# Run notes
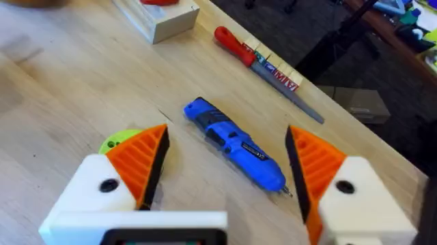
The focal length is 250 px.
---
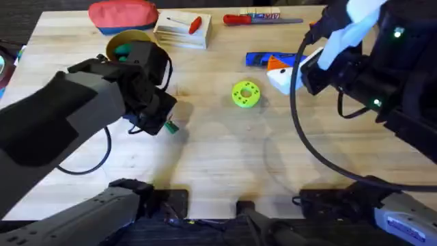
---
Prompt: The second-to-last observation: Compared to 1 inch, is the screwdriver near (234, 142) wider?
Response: yes

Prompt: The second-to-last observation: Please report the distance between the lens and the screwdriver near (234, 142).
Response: 15.7 inches

